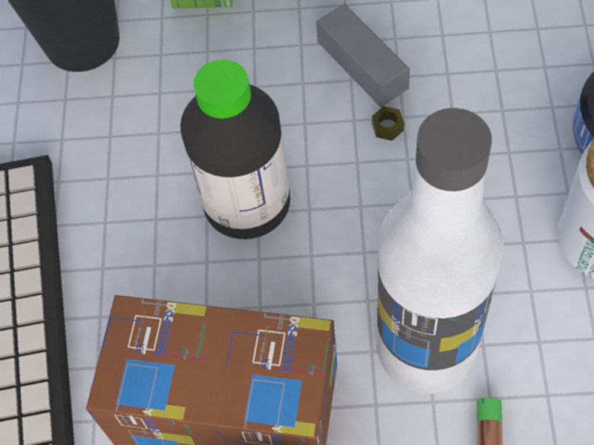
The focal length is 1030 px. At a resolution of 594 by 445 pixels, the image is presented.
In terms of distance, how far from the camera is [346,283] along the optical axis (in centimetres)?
64.3

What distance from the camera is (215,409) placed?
21.17 inches

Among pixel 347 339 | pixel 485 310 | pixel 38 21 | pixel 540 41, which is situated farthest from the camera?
pixel 540 41

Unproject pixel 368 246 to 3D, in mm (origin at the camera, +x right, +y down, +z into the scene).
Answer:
(45, 15, 655)

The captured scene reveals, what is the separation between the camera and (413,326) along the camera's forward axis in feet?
1.715

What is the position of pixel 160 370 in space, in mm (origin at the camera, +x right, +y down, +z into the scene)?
(-73, 79, 550)

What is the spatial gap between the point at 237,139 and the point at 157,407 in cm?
15.2

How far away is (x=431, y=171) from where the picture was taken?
418mm

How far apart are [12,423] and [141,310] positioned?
0.355 feet

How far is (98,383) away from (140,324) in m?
0.039

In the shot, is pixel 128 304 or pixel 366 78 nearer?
pixel 128 304

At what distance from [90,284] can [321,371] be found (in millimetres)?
185

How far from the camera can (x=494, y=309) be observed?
2.064 feet

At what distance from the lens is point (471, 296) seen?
19.29 inches

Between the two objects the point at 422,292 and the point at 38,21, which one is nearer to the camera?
the point at 422,292

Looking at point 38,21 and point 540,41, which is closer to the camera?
point 38,21

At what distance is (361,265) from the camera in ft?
2.128

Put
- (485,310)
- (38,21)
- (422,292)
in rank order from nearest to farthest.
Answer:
(422,292) < (485,310) < (38,21)

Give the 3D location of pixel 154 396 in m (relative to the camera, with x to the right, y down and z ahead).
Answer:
(-0.075, 0.092, 0.543)

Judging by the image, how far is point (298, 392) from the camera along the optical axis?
539mm

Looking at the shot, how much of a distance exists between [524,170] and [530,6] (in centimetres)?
13.7

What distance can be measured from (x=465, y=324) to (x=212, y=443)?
6.13 inches

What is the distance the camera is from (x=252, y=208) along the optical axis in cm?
62.9
